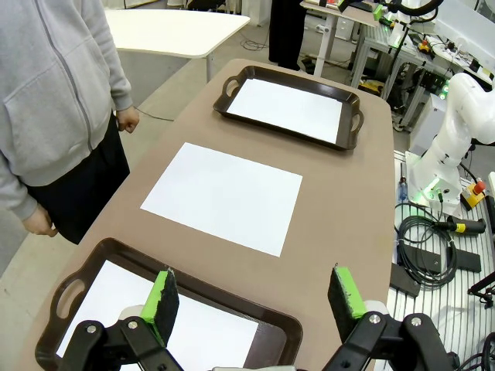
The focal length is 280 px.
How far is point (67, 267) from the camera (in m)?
0.450
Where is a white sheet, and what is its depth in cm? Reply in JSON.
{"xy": [210, 338], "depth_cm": 40.2}
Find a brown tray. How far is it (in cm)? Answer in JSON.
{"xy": [277, 339], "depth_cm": 40.7}
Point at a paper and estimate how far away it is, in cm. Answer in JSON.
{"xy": [234, 199], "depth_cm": 57.8}
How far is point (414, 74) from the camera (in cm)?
196.7
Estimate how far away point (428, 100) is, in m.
1.786
